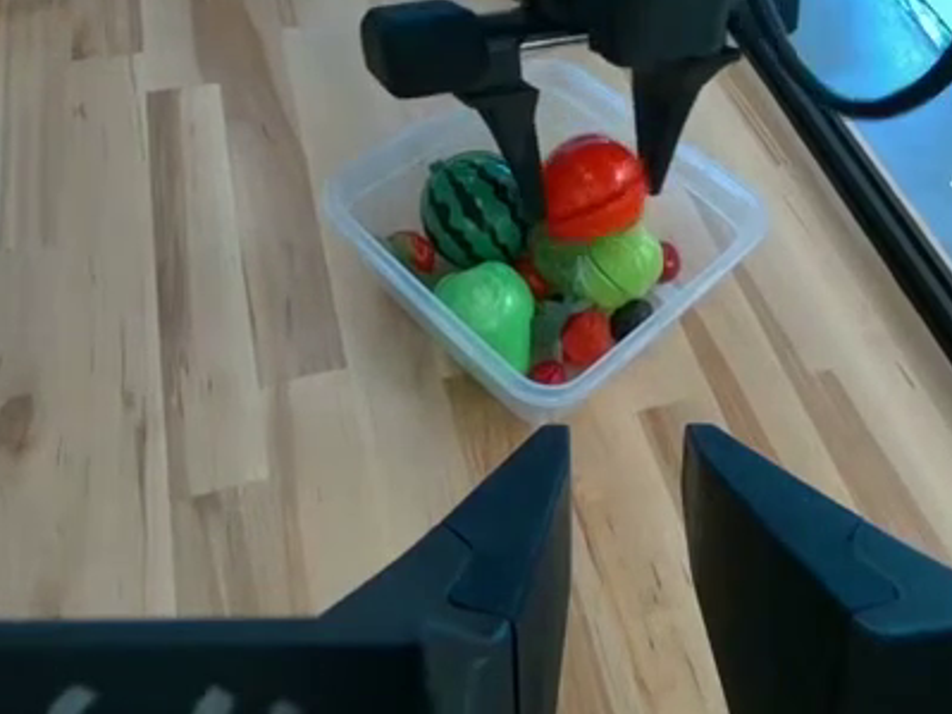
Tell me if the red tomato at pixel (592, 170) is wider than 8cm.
No.
